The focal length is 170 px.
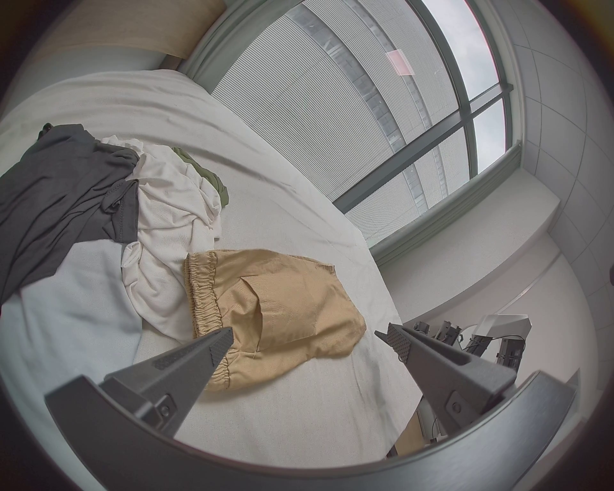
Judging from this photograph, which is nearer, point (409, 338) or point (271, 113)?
point (409, 338)

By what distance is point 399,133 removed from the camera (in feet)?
3.655

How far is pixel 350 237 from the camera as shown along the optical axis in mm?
1101

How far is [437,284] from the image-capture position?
1567 millimetres

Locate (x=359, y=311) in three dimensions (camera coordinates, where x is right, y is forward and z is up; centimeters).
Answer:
(17.4, 51.4, -22.1)

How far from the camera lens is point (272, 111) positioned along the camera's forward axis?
89.3 cm

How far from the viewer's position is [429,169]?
4.097 feet

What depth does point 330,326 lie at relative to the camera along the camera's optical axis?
1.100ft

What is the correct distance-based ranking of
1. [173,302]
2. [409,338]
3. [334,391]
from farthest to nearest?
[334,391] > [173,302] > [409,338]

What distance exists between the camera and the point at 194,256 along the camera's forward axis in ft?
0.499

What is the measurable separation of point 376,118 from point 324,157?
0.523m

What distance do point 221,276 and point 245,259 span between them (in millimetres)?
46

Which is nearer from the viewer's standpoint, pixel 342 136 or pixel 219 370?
pixel 219 370

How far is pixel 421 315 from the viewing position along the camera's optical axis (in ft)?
5.282

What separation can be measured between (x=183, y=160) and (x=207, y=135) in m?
0.232

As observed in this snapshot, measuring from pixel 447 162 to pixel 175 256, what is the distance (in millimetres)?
2017

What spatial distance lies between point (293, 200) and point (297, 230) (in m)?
0.175

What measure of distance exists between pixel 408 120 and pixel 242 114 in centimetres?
128.9

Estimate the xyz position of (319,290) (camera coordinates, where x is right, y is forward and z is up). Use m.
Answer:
(0.030, 0.386, -0.107)

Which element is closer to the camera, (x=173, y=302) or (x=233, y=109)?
(x=173, y=302)

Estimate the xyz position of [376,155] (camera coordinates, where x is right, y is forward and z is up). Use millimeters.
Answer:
(595, 1250, 775)

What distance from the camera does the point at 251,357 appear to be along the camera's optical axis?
17.2cm

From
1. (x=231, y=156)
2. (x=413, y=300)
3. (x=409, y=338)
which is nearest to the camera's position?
(x=409, y=338)
